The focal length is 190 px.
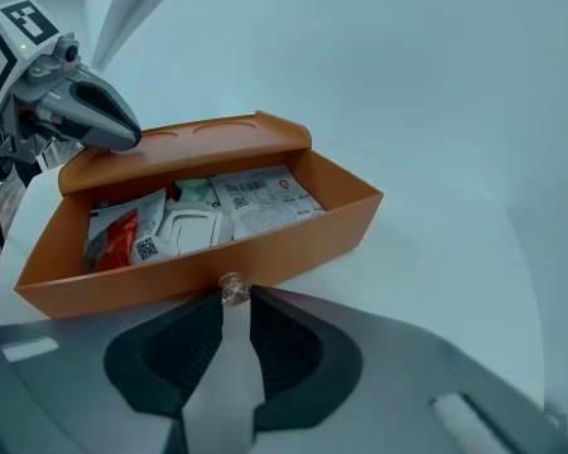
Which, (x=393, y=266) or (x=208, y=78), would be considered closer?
(x=393, y=266)

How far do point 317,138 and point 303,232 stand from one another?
0.375 meters

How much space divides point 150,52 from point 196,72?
51.3cm

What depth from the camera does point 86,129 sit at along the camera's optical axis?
0.096 meters

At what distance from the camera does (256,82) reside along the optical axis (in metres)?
0.427

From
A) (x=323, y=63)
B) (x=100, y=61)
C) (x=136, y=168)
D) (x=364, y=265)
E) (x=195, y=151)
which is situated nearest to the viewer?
(x=136, y=168)

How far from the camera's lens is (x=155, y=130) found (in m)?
0.195

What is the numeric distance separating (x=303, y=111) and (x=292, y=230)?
399mm

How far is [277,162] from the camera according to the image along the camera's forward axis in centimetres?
23.9

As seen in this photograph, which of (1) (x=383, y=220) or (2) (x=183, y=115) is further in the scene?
(2) (x=183, y=115)

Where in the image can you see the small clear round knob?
[231,286]

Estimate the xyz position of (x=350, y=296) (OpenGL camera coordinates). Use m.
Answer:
(0.053, -0.056, -0.152)

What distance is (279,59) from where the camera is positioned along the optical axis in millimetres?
357

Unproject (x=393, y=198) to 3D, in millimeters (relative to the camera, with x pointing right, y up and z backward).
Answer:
(151, 35, -253)

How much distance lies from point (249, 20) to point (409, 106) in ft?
1.448

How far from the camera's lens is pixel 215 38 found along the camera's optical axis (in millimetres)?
393

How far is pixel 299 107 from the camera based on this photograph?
16.11 inches

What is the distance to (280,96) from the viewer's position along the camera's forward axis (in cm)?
41.7
